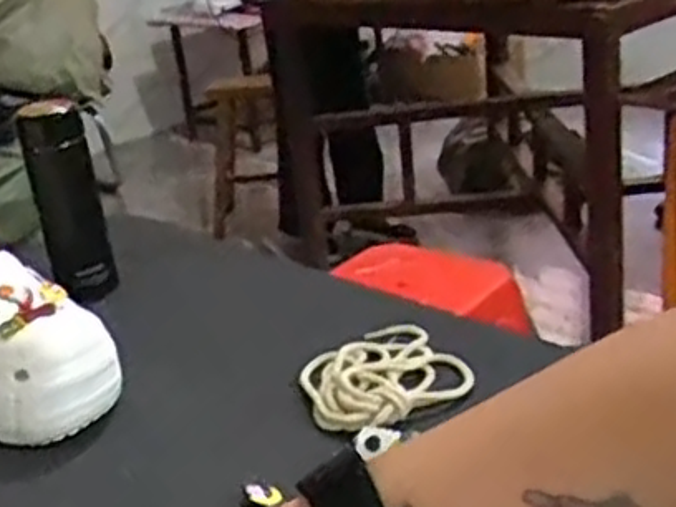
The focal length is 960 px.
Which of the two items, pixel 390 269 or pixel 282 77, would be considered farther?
pixel 282 77

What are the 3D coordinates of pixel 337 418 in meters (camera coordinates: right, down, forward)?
(-0.001, 0.119, 0.693)

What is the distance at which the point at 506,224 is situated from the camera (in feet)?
9.573

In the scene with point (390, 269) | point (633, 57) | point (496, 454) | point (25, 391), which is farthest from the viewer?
point (633, 57)

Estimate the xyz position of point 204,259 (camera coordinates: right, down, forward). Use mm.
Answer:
(-133, 6, 947)

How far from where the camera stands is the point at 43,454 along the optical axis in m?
0.709

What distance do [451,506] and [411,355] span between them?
473 mm

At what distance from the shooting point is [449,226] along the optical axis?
289.5 cm

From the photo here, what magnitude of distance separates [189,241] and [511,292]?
28.41 inches

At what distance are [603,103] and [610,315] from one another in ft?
1.535

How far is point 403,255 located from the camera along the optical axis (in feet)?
5.122

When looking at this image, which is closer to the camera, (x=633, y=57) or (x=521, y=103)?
(x=633, y=57)

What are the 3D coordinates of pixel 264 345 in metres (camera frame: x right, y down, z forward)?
(-0.068, 0.085, 0.884)

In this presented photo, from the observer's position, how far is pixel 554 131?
258.2 centimetres

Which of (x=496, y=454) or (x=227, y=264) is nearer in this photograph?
(x=496, y=454)

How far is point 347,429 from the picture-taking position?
0.683 meters

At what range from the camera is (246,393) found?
2.781 feet

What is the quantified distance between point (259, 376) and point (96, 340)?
0.166 m

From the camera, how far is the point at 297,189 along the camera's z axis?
105.09 inches

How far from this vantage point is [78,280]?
95.6 centimetres

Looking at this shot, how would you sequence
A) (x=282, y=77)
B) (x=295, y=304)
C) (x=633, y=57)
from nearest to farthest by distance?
(x=295, y=304) < (x=633, y=57) < (x=282, y=77)

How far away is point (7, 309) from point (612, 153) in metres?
1.509

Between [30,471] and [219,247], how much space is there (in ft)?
1.171
